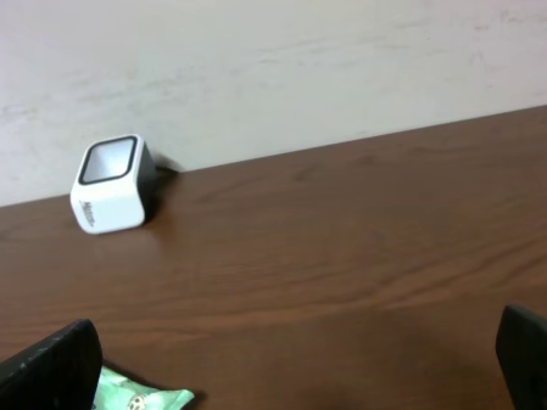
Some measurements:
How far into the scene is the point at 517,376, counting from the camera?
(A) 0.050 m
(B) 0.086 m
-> (B)
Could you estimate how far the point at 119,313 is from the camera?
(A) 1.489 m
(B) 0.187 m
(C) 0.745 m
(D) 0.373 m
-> (D)
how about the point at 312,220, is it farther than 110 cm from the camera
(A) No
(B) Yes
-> (A)
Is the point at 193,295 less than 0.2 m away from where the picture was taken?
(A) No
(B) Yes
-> (A)
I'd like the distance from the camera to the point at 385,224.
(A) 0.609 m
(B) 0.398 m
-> (B)
